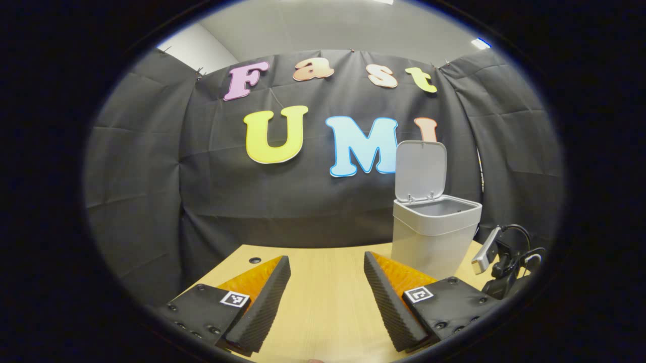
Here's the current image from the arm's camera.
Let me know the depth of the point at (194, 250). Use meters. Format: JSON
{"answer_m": 0.755}
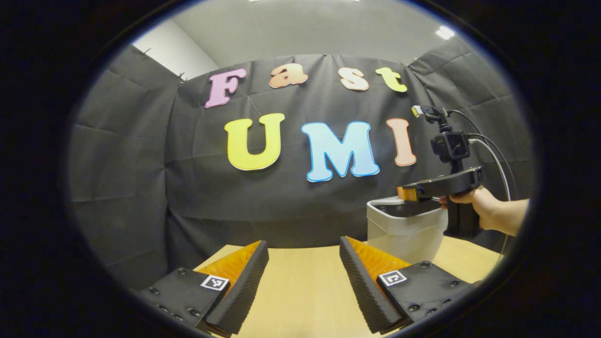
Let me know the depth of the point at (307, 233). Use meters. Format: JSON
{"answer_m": 0.738}
